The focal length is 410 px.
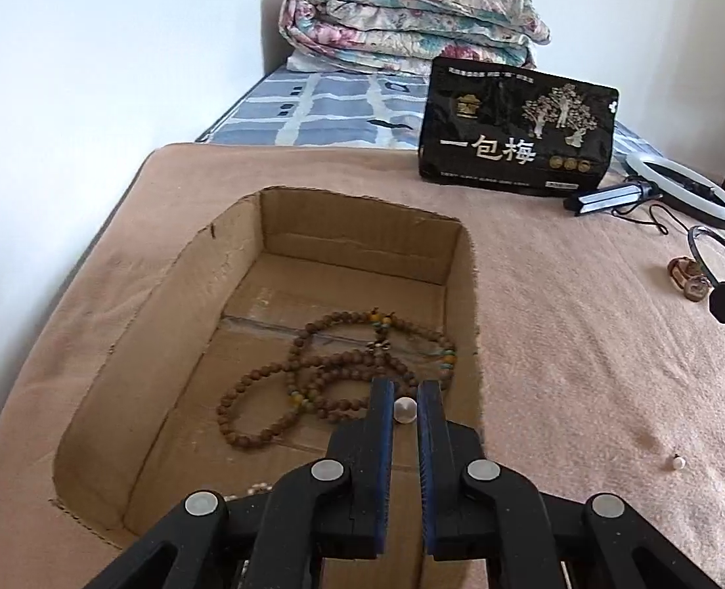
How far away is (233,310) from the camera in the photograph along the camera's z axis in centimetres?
27.8

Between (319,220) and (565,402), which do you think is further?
(319,220)

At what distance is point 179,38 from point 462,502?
2.137 feet

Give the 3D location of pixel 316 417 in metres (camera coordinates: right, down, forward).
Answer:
(-0.027, 0.070, 0.223)

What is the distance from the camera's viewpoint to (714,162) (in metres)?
1.50

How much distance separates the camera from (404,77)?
963 millimetres

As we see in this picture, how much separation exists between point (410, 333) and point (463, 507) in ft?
0.67

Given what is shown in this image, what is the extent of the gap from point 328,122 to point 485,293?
45.3 centimetres

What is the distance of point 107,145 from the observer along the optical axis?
36.0 centimetres

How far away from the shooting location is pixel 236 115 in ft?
2.28

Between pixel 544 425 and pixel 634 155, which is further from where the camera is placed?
pixel 634 155

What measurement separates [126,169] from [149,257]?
164mm

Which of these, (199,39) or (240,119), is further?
(240,119)

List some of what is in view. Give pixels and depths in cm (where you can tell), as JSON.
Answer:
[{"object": "cardboard box", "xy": [296, 222], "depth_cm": 31.6}, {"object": "small white pearl bead", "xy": [404, 410]}]

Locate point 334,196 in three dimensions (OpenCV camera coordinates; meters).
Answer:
(-0.021, -0.073, 0.295)

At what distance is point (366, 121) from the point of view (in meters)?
0.63

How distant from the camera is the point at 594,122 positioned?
39.6 centimetres

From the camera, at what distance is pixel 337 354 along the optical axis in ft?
0.81
